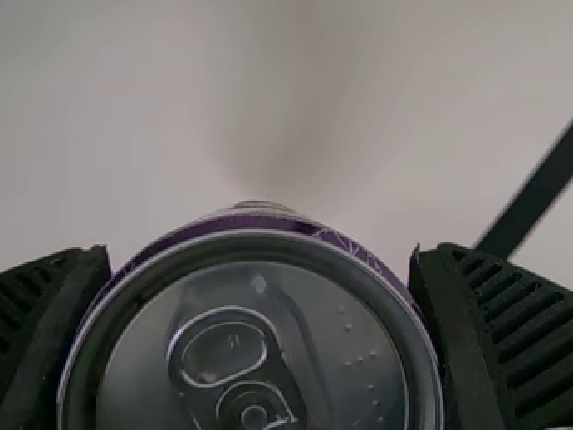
The range from the camera to the spot at pixel [450, 150] is 0.329 m.
Looking through the camera, the spot at pixel [286, 387] is about 0.090 m away.
Relative to the camera, the spot at pixel [233, 97] sits at a depth of 0.319 m.
In camera coordinates, the spot at pixel [309, 57] has a depth of 0.323 m.
In the real scene, the spot at pixel [233, 97] and the spot at pixel [450, 150] are separated by 0.112 m, point to point.
Of the spot at pixel [258, 395] and the spot at pixel [47, 246], nearest the camera position is the spot at pixel [258, 395].
Measured in 3D, the distance from the spot at pixel [258, 395] to the spot at pixel [309, 57] is 0.255 m.
The 3D distance between the spot at pixel [286, 387] and the spot at pixel [482, 27] comes to 0.287 m.
